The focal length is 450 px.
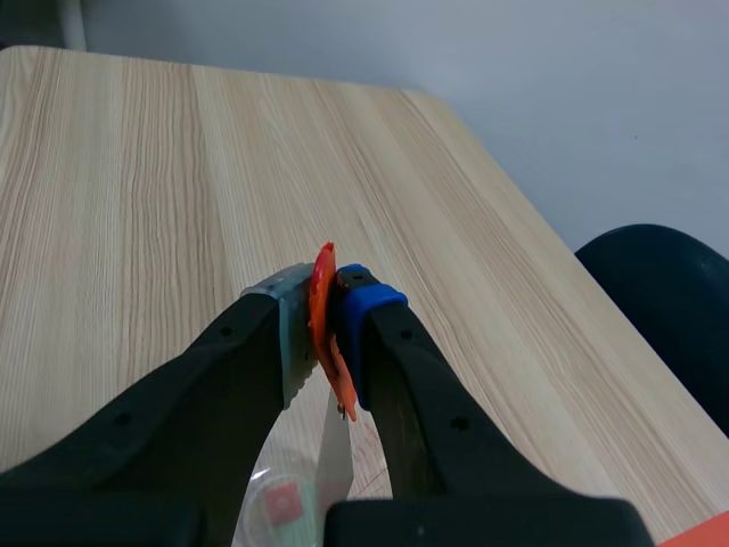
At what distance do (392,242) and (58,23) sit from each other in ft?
2.62

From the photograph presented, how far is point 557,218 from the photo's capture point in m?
0.80

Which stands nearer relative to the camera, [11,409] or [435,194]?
[11,409]

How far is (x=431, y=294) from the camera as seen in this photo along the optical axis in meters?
0.41

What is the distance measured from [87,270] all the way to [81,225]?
0.167ft

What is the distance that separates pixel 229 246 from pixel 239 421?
320 millimetres

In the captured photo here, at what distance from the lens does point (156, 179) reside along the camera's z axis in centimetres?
42.0

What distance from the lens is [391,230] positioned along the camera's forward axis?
1.512ft

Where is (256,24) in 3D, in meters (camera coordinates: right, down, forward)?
(-0.187, -0.401, 0.718)

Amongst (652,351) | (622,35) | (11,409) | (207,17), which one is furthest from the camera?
(207,17)

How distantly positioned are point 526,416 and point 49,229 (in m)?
0.40

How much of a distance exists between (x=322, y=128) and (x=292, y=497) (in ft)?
1.44

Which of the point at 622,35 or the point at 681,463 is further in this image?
the point at 622,35

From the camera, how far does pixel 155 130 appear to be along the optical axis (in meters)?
0.47

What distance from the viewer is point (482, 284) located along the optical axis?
0.44 m

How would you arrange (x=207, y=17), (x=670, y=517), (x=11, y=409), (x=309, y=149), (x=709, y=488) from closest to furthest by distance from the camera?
1. (x=11, y=409)
2. (x=670, y=517)
3. (x=709, y=488)
4. (x=309, y=149)
5. (x=207, y=17)

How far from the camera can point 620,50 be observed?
61.6 cm

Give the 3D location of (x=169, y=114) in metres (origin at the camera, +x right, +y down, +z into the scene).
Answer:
(-0.228, -0.177, 0.498)

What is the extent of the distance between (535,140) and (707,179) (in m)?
0.27

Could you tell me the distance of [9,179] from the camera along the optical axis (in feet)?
1.22

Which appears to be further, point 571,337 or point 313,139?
point 313,139

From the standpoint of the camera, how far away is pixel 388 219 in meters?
0.47

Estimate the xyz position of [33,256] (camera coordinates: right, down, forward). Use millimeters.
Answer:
(-251, -11, 326)
